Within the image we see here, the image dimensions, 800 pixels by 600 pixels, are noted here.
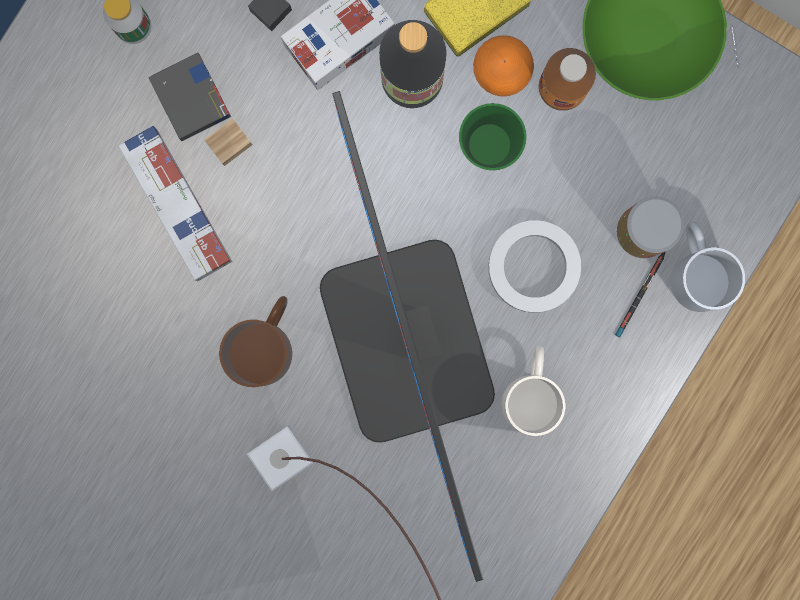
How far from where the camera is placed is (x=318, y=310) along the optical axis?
239.1 centimetres

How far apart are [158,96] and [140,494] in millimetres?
483

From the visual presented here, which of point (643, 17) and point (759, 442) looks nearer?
point (643, 17)

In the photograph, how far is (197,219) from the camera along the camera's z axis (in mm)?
2357

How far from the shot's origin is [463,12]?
2.362 m

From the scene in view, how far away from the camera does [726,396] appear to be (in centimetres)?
330.1

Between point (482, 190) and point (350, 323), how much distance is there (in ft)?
0.751

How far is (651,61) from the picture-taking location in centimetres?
239.6

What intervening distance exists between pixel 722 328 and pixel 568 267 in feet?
3.282

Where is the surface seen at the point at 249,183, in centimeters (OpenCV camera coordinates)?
(-18.4, -14.2, 239.7)

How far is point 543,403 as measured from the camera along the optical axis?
2.383 metres

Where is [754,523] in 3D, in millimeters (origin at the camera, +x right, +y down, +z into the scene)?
(595, 375, 3294)

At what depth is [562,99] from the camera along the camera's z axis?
7.567 feet

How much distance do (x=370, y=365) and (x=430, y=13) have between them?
431 mm

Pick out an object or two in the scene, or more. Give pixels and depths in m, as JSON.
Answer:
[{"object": "bowl", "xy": [654, 44], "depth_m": 2.397}, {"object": "bottle", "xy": [127, 20], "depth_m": 2.292}]

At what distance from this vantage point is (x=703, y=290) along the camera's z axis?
2387 mm

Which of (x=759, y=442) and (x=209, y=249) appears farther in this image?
(x=759, y=442)

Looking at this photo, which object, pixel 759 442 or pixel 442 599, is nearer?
pixel 442 599
